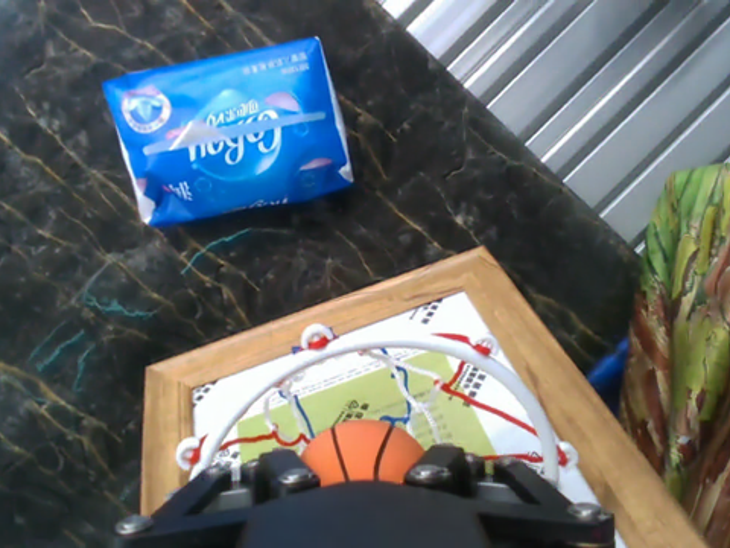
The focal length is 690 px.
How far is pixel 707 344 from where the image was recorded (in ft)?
1.474

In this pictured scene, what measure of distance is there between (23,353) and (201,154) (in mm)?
199

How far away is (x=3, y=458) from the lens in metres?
0.496

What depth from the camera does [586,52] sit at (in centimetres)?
50.1

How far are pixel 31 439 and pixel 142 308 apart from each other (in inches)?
4.82

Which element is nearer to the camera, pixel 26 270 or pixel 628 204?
pixel 26 270

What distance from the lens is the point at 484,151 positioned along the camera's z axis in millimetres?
499

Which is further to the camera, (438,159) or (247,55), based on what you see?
(438,159)

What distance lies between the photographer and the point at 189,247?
0.489m

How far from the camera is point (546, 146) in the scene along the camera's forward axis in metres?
0.506

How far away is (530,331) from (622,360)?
140mm

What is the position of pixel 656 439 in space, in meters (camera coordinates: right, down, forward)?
(0.207, 0.117, 0.489)

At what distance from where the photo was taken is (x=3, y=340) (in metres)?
0.486

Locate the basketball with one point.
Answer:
(362, 454)

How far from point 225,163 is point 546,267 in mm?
247

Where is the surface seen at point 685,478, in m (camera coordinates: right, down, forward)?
(0.213, 0.136, 0.458)

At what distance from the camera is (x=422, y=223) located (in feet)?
1.644

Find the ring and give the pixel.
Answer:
(408,344)
